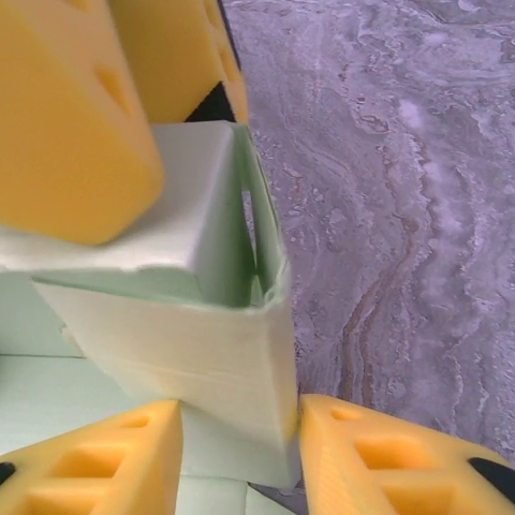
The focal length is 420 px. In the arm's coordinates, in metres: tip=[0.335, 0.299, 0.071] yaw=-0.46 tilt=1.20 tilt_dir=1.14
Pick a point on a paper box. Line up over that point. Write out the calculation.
Paper box: pixel (202, 354)
Where the gripper would land: (240, 416)
Gap right in the image ~ -0.004 m
Gap up in the image ~ -0.001 m
Image right, in the arm's axes = (cos(yaw), sin(yaw)) = (cos(-0.46), sin(-0.46)) = (0.896, -0.444)
Image up, in the arm's axes = (-sin(yaw), cos(yaw)) = (0.444, 0.896)
Move = gap right * image right + gap up * image up = -0.004 * (0.896, -0.444) + (-0.001) * (0.444, 0.896) = (-0.004, 0.001) m
Goal = tip + move = (0.335, 0.299) + (-0.004, 0.001) = (0.331, 0.300) m
Distance to move = sqrt((-0.004)**2 + 0.001**2) = 0.004 m
Lined up before moving (within 0.02 m)? 0.004 < 0.02, so yes
